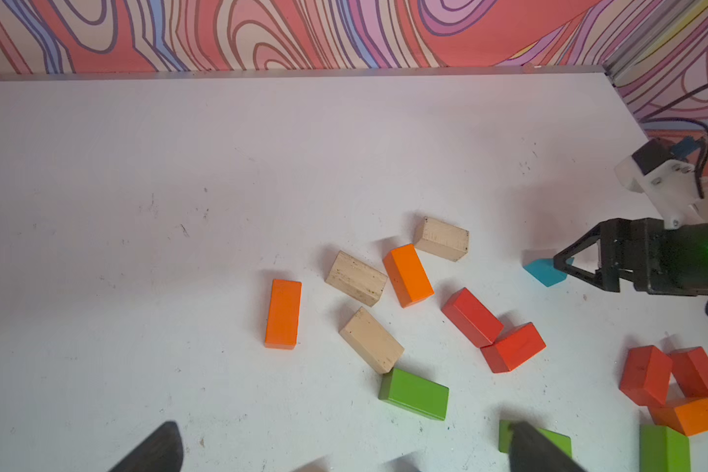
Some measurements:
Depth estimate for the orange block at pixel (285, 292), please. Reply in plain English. 326 millimetres.
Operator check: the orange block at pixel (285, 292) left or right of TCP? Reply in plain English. Hmm, left.
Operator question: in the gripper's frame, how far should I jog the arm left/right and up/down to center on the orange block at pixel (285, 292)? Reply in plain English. It's 55 millimetres to the left and 91 millimetres down in the gripper's frame.
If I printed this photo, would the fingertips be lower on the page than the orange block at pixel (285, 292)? Yes.
